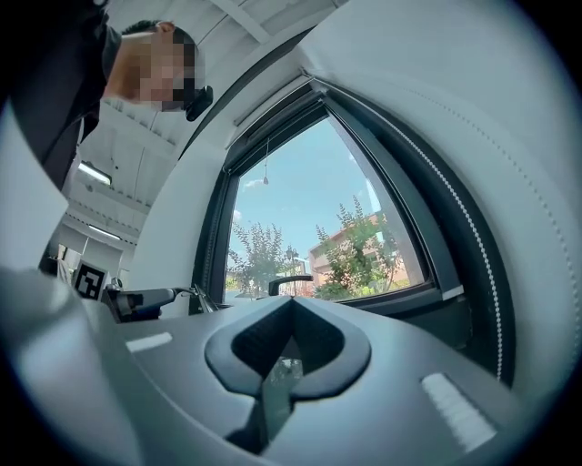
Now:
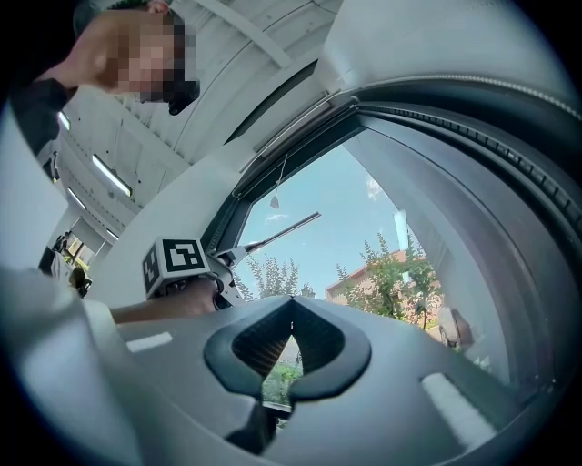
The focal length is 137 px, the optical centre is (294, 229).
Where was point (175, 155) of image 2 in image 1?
[152, 134]
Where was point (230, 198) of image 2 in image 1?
[222, 174]
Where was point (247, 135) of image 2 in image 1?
[227, 110]
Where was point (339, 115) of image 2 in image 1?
[310, 107]
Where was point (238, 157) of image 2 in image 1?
[222, 134]
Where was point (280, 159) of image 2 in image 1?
[263, 142]
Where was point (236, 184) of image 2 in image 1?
[225, 160]
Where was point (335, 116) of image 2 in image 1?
[306, 108]
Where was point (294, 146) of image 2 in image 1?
[274, 132]
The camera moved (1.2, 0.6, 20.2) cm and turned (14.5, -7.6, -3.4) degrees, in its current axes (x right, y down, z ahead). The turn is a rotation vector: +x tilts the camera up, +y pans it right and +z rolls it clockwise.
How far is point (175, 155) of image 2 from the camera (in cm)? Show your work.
In image 1: (152, 134)
Lens distortion: too large to triangulate
Estimated depth ≈ 135.9 cm
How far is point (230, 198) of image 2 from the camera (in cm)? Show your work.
In image 1: (222, 174)
Lens distortion: too large to triangulate
Estimated depth ≈ 66.2 cm
